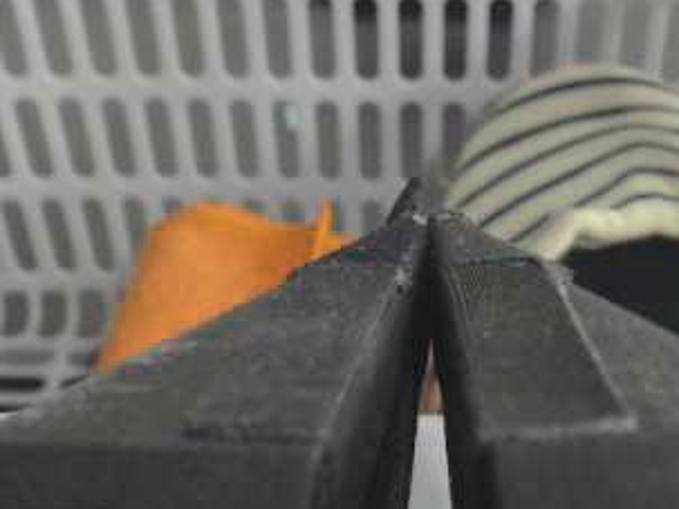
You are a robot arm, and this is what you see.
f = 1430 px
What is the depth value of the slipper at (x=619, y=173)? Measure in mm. 412
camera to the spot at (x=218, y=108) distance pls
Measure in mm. 530
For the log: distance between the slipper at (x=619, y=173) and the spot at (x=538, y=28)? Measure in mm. 103
